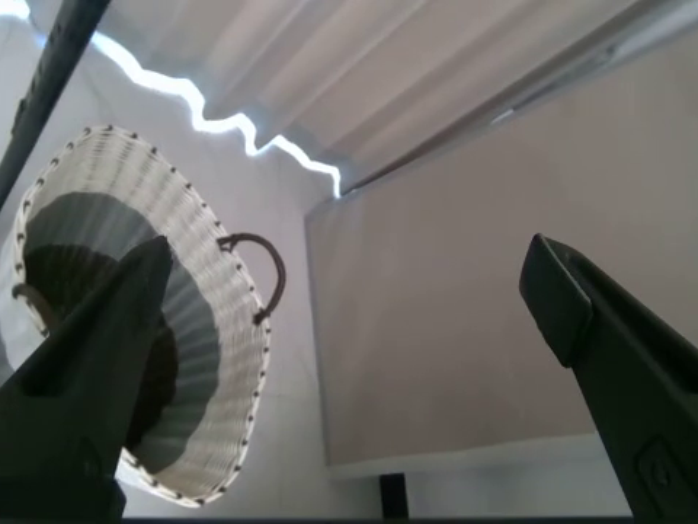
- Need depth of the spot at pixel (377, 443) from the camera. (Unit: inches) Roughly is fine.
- about 46 in
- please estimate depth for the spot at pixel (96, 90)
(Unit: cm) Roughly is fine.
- about 114 cm
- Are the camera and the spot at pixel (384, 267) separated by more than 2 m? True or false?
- false
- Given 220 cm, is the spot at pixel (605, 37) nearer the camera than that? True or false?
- true
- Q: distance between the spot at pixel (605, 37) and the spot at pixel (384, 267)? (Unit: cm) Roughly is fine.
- about 80 cm
